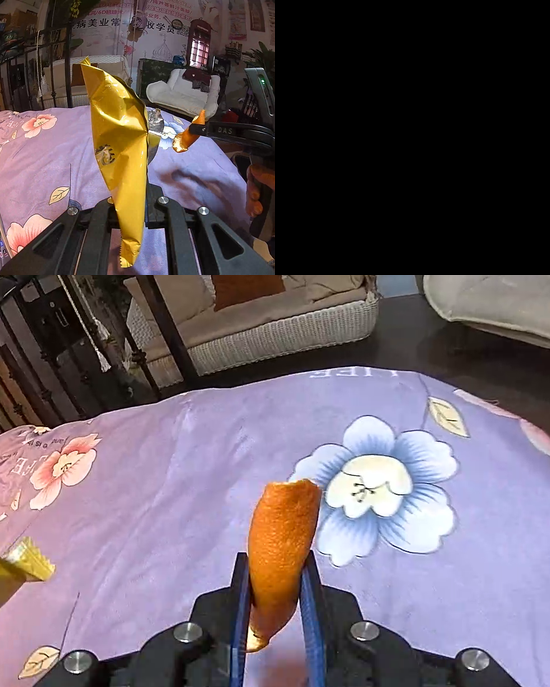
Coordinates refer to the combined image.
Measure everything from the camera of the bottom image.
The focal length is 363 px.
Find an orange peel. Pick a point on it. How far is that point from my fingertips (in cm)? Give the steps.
Where the fingertips would meet: pixel (277, 574), depth ≈ 12.9 cm
Orange peel: pixel (281, 547), depth ≈ 9.8 cm
Forward = object depth - fingertip depth = 9.8 - 12.9 = -3.1 cm
Right of the fingertips ≈ 0.1 cm
Down from the fingertips ≈ -1.6 cm
Distance = sqrt(forward^2 + right^2 + down^2) = sqrt((-3.1)^2 + 0.1^2 + (-1.6)^2) = 3.5 cm
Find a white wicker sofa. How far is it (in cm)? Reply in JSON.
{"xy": [277, 327], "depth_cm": 120.5}
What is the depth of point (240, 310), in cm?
146.6
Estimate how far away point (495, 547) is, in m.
0.194
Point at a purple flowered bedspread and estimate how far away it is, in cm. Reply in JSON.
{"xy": [162, 507], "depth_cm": 34.1}
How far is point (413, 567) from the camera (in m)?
0.212
